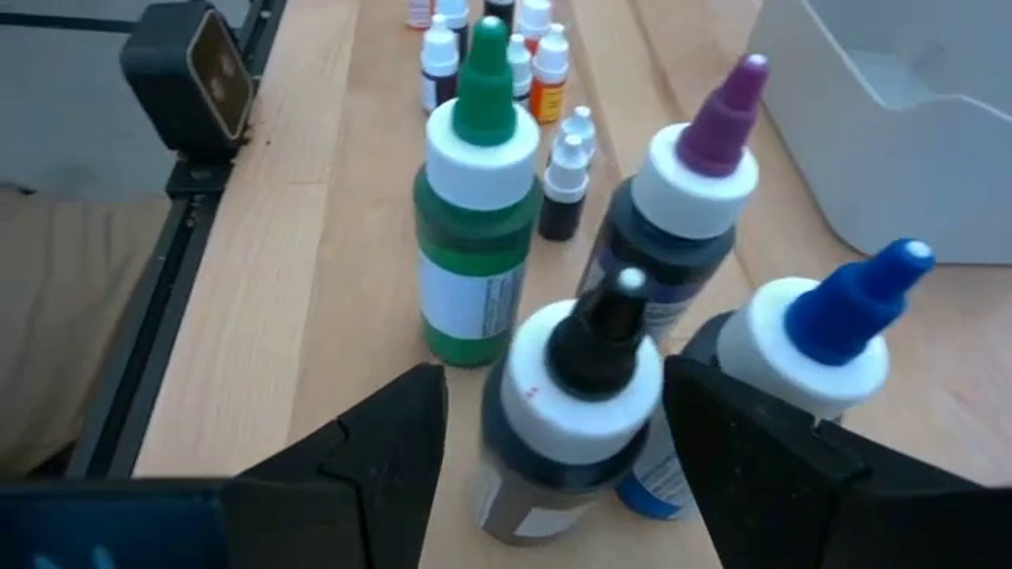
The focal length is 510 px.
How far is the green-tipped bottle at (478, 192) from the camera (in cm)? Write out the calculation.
Real size ≈ 3.2 cm
Edge pixels: (415, 192), (539, 192)
Apparent size = 539 - 415 = 124 px
Distance from the camera = focal length * real size / apparent size = 510 * 3.2 / 124 = 13.2 cm
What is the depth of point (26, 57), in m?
1.467
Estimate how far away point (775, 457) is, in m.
0.069
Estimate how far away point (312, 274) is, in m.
0.206
